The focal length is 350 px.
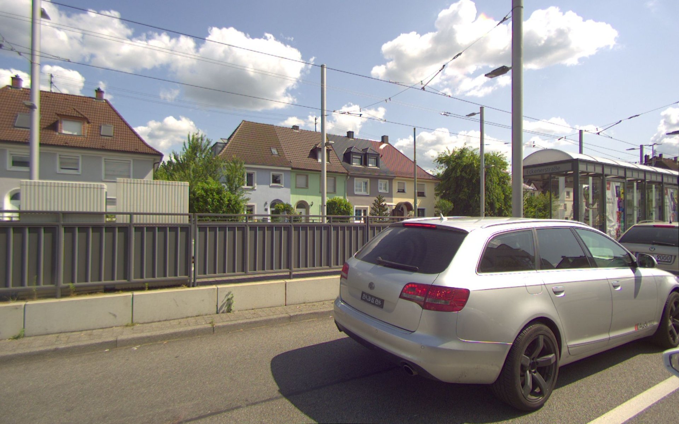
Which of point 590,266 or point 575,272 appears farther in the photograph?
point 590,266

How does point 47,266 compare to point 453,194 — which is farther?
point 453,194

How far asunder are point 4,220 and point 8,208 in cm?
15

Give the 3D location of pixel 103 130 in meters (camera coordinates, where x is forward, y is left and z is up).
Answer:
(26.69, 18.33, 6.22)

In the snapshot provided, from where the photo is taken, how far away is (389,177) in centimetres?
3919

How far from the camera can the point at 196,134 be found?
26.4m

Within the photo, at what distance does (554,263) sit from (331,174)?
32.4 metres

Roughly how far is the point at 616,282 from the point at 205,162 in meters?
27.6

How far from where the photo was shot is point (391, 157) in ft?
138

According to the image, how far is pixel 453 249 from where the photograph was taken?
8.81ft

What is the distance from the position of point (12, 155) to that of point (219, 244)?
30.0m

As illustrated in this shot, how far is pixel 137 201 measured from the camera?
4.46 m

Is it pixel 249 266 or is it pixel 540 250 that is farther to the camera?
pixel 249 266

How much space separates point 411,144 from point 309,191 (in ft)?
38.4

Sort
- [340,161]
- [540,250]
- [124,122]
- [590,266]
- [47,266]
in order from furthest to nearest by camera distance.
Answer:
1. [340,161]
2. [124,122]
3. [47,266]
4. [540,250]
5. [590,266]

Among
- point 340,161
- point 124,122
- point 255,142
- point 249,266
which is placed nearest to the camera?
point 249,266

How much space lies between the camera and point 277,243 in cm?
526

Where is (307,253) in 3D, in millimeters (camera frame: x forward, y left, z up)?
(5598, 560, -597)

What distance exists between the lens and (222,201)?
81.7 feet

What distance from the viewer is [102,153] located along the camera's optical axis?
84.0 ft

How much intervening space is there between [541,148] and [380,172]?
2769 cm

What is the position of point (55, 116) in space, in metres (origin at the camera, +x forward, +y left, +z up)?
(25.87, 21.30, 7.02)

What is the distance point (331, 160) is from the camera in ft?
120
